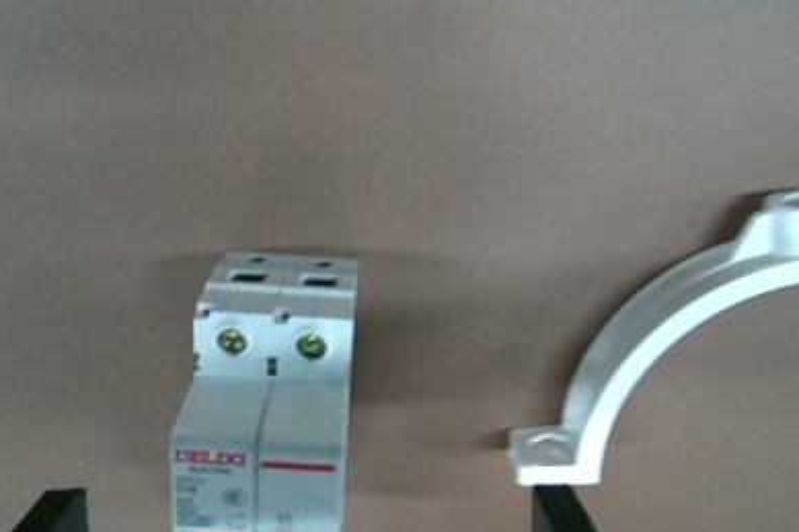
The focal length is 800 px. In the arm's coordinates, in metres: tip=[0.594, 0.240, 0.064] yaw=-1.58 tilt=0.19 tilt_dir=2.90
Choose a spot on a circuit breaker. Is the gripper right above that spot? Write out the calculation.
Circuit breaker: at (265, 440)
Going straight down, the gripper lands at: (310, 499)
Offset right in the image ≈ -0.009 m
Offset up in the image ≈ 0.013 m
Image right, in the arm's axes = (cos(yaw), sin(yaw)) = (cos(-1.58), sin(-1.58)) = (-0.009, -1.000)
Image up, in the arm's axes = (-sin(yaw), cos(yaw)) = (1.000, -0.009)
Move = offset right × image right + offset up × image up = -0.009 × (-0.009, -1.000) + 0.013 × (1.000, -0.009) = (0.013, 0.009) m
Target = tip + move = (0.594, 0.240) + (0.013, 0.009) = (0.607, 0.249) m
Distance to move = √(0.013² + 0.009²) = 0.016 m
Lined up (within 0.02 m)? 0.016 < 0.02, so yes
